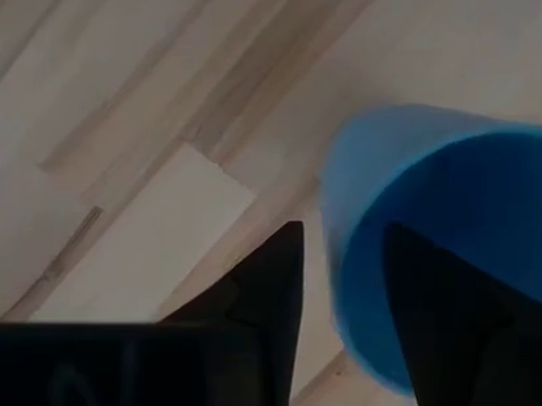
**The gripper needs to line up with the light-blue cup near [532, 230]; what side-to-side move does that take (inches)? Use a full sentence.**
Lining my fingers up with the light-blue cup near [532, 230] takes a sideways move of 2.4 inches right.

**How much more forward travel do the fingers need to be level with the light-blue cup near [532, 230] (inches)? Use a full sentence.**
The forward offset of the light-blue cup near [532, 230] from the gripper's fingertips along the gripper's pointing direction is 1.0 inches.

